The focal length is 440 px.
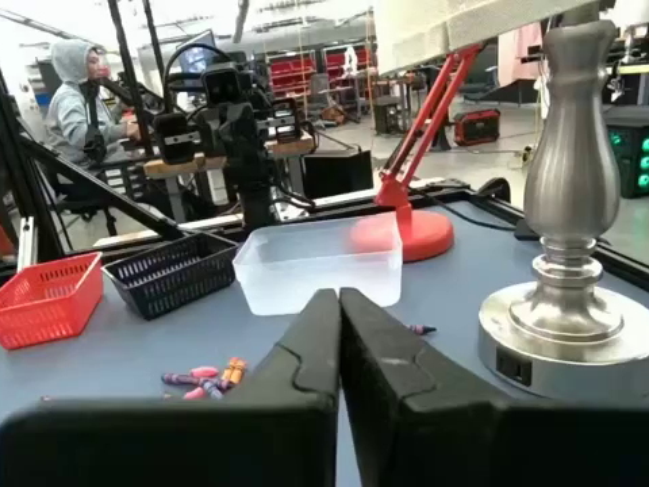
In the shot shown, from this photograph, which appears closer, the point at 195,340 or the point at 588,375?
the point at 588,375

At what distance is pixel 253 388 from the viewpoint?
0.061 metres

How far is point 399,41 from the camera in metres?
0.256

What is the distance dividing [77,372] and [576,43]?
49.3 cm

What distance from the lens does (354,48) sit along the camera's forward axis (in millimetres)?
4405

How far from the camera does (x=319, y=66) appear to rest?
14.939 feet

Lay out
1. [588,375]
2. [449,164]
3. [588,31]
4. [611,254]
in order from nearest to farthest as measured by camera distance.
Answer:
[588,31] → [588,375] → [611,254] → [449,164]

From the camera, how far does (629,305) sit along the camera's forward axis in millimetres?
360

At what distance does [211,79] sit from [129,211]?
0.303m

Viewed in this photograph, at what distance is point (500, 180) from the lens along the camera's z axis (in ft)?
2.571

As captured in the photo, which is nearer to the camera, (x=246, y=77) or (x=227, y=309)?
(x=227, y=309)

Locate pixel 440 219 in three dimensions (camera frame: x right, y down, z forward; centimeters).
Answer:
(16.3, -3.4, 64.0)

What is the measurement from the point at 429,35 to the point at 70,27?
474.4cm

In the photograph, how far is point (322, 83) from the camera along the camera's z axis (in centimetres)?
440.1

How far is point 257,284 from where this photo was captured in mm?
461

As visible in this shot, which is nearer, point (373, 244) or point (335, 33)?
point (373, 244)

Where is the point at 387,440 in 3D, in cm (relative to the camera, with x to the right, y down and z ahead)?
(0.9, 2.9, 6.6)

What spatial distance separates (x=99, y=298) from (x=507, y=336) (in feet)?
1.641

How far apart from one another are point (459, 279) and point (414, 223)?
14.0 cm

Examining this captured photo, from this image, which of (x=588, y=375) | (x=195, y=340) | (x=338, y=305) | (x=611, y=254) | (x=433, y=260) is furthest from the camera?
(x=433, y=260)

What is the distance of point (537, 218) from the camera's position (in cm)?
33.0

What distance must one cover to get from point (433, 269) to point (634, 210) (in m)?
3.512

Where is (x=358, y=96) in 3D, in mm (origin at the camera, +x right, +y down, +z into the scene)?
(336, -1472, 4449)
